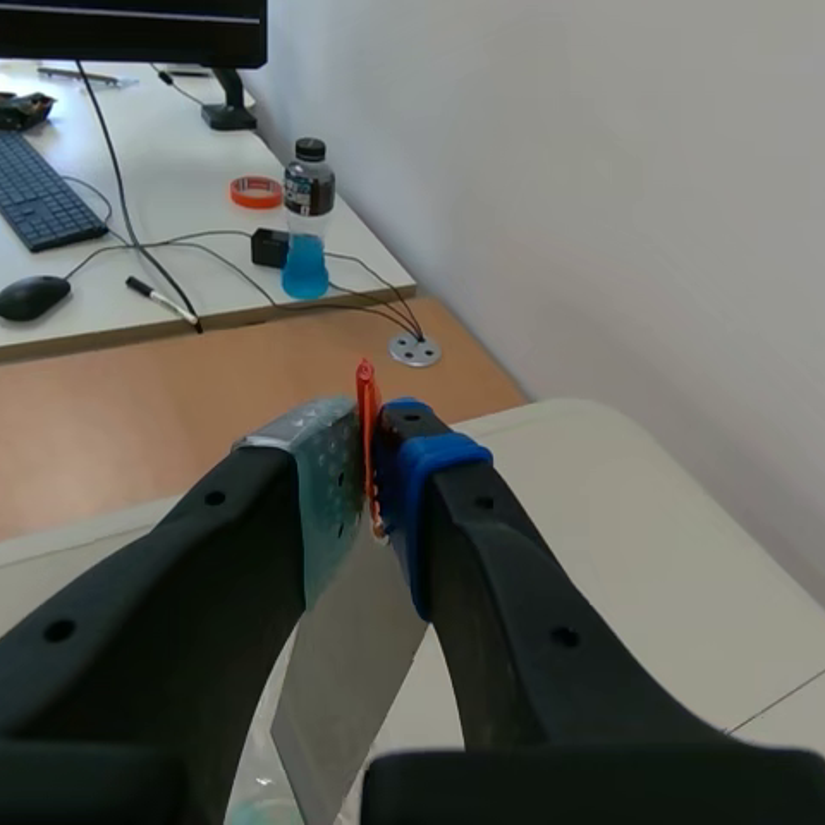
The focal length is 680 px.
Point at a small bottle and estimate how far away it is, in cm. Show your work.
Position in the image: (308, 181)
Edges: (307, 298), (310, 138)
Apparent size = sqrt((310 - 307)^2 + (298 - 138)^2) = 160 px
Real size: about 22.6 cm
Depth = focal length * real size / apparent size = 680 * 22.6 / 160 = 96.1 cm
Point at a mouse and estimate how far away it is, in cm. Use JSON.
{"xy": [24, 299], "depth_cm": 85.4}
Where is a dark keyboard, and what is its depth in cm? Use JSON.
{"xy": [36, 201], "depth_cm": 105.2}
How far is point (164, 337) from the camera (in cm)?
90.6
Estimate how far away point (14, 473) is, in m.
0.69
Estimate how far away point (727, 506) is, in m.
0.67
